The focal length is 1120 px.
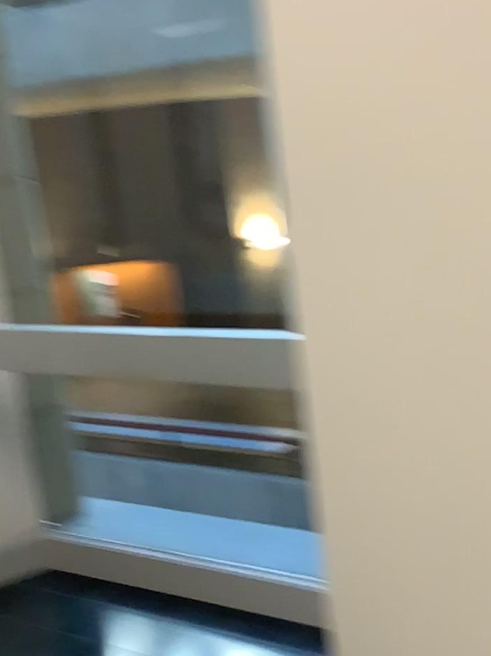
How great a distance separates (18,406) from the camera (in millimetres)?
3910

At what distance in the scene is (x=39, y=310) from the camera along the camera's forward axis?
162 inches

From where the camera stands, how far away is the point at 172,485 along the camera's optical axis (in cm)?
414

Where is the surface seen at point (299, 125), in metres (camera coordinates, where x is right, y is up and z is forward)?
(0.10, 0.38, 2.16)

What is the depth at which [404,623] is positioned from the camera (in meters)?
2.25

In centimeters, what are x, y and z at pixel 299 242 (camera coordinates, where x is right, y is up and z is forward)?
(11, 17, 225)

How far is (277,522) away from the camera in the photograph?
153 inches

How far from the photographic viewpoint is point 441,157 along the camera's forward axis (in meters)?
1.99

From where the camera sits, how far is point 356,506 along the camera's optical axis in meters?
2.27

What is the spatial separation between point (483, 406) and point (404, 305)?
0.79 feet

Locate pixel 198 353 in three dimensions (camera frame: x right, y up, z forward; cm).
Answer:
(-11, -6, 278)

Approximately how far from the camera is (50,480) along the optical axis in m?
4.01

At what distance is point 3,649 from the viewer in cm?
336
